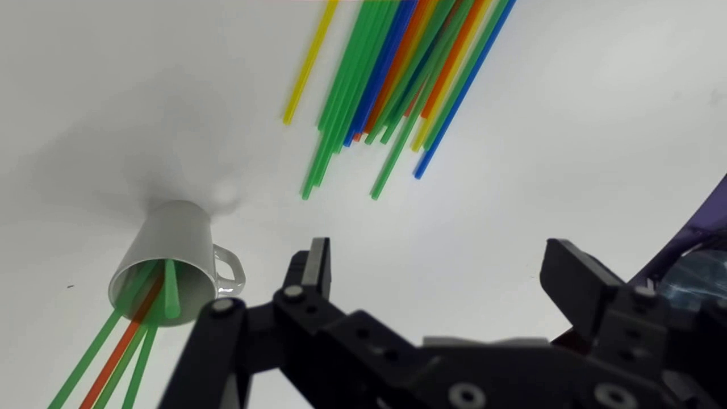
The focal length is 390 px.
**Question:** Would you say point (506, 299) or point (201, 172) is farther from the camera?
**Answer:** point (506, 299)

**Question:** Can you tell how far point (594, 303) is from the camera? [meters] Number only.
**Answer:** 0.13

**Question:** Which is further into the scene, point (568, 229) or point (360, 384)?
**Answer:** point (568, 229)

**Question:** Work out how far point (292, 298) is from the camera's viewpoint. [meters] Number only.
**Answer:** 0.11

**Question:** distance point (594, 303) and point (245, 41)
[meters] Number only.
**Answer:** 0.33

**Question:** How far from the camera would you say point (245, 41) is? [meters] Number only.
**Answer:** 0.35

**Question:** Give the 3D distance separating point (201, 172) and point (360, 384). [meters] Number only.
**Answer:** 0.37

